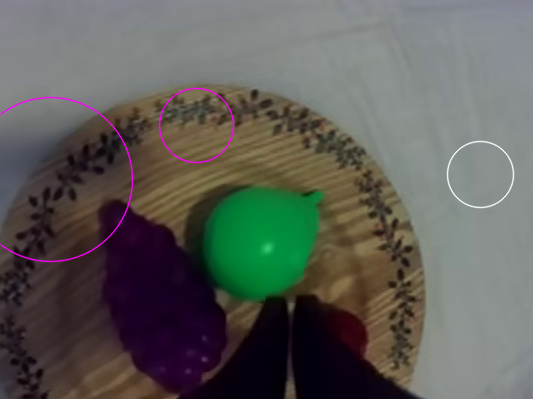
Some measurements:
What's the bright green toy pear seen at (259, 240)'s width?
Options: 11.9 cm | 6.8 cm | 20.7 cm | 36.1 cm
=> 6.8 cm
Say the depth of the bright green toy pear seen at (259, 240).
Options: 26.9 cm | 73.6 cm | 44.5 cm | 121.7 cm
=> 26.9 cm
